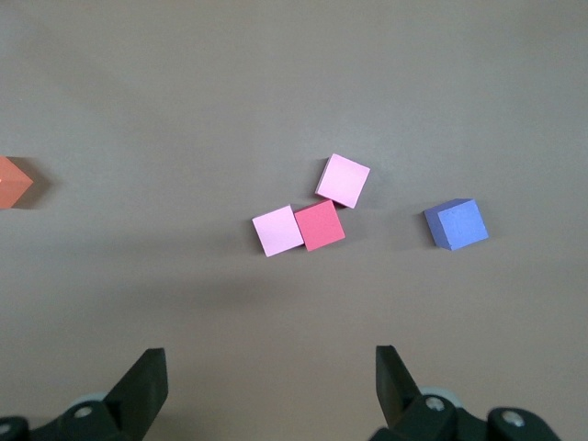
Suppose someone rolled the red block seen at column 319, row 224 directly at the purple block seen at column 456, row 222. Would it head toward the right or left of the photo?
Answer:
Right.
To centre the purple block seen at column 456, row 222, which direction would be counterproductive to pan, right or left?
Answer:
Left.
